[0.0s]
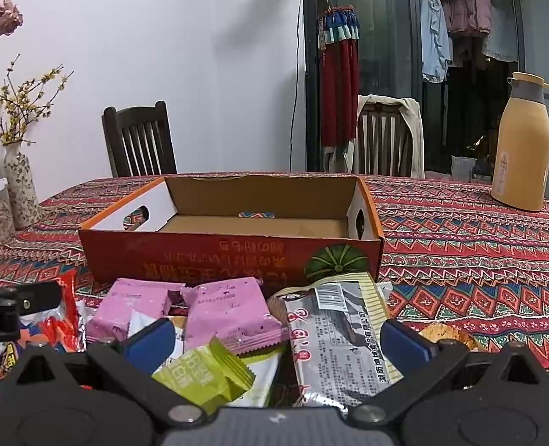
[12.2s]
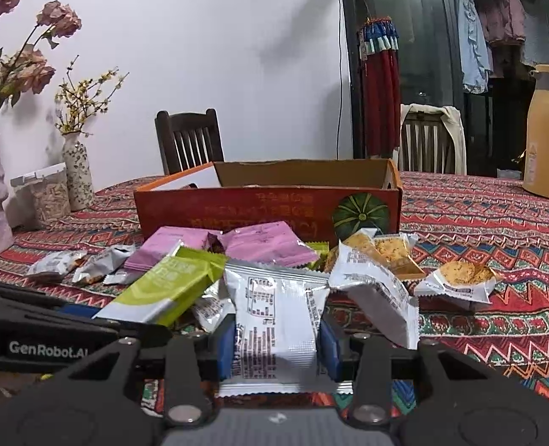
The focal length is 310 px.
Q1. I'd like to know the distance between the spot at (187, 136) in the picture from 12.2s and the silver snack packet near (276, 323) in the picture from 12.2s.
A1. 48.7 inches.

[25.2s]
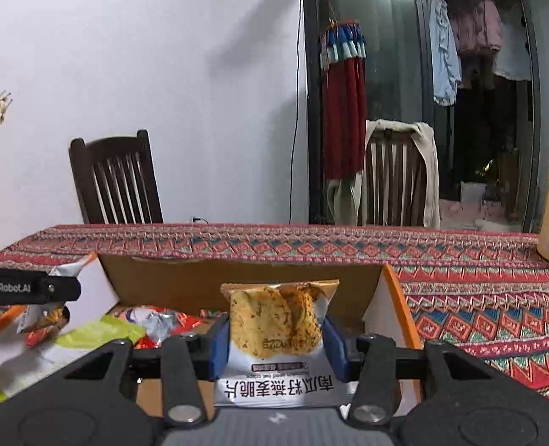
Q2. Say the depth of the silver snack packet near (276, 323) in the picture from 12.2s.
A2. 5.3 inches.

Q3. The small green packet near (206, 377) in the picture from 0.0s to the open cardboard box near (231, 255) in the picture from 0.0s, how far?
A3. 5.5 inches.

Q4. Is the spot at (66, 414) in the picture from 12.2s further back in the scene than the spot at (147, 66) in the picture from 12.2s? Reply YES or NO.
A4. NO.

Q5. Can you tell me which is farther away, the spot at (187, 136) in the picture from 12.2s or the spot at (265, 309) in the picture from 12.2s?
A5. The spot at (187, 136) in the picture from 12.2s.

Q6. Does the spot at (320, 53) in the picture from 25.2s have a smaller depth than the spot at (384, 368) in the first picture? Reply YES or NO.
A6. NO.

